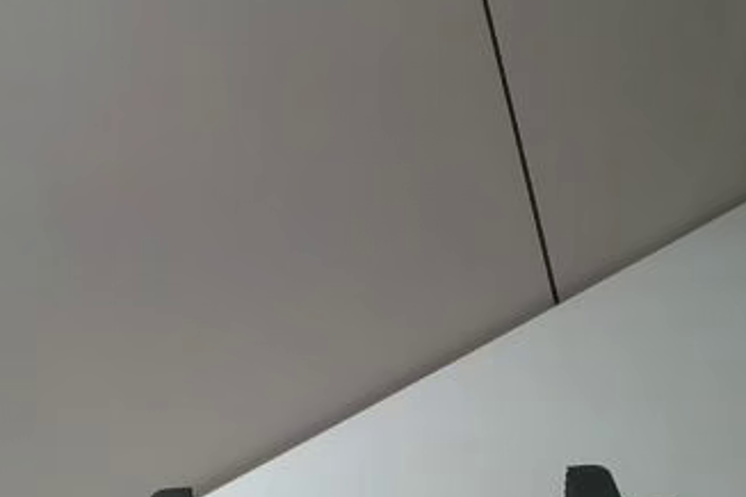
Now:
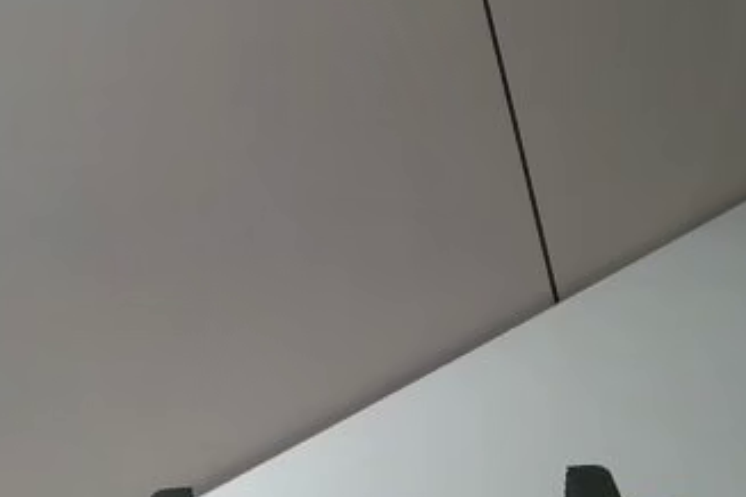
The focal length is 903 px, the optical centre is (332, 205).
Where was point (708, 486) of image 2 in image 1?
[708, 487]
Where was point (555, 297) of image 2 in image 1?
[555, 298]
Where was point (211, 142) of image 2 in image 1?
[212, 143]
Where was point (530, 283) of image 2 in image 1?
[530, 284]
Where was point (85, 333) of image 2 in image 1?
[86, 334]
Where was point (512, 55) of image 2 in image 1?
[512, 57]
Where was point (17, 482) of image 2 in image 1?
[18, 482]
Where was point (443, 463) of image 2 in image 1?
[444, 464]
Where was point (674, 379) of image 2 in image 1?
[674, 380]
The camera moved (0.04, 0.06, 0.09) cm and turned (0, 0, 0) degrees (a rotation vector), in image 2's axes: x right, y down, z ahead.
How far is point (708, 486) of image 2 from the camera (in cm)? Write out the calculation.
In image 1: (708, 487)
Lens distortion: small
Corrected for the turn = (708, 487) rotated by (0, 0, 0) degrees = (708, 487)
Parallax in y = 487 - 486 = 1 px, too small to triangulate
Depth ~ 43.9 cm
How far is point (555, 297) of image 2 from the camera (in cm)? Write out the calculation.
In image 1: (555, 298)
Lens distortion: small
Corrected for the turn = (555, 298) rotated by (0, 0, 0) degrees = (555, 298)
Parallax in y = 298 - 297 = 1 px, too small to triangulate
Depth ~ 65.9 cm
